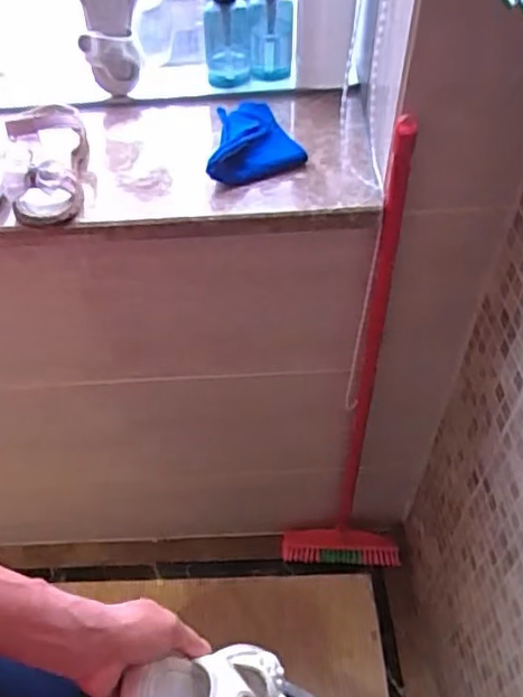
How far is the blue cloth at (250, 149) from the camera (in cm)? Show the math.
Endpoints: (208, 159), (308, 158)
Physical span ≈ 12.6 cm
Span in pixels = √((308 − 208)² + (159 − 158)²) = 100 px
Focal length ≈ 640 px
Distance from the camera = focal length × physical span / span in pixels = 640 × 12.6 / 100 = 80.6 cm
